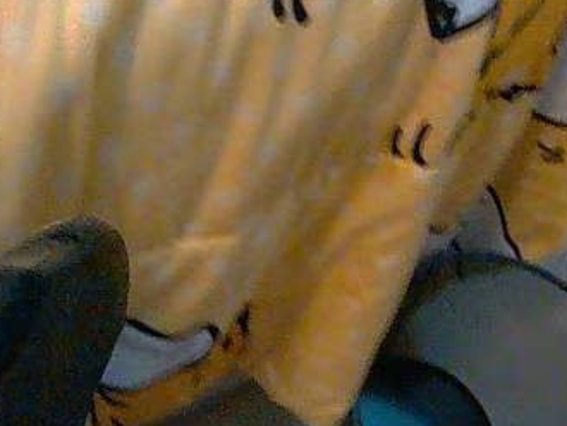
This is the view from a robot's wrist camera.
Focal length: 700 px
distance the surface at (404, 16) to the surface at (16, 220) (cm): 18
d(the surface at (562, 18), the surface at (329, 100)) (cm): 16
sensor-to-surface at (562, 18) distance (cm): 38
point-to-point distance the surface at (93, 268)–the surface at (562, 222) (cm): 54
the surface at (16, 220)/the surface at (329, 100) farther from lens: surface at (329, 100)
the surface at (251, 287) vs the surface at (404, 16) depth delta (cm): 8
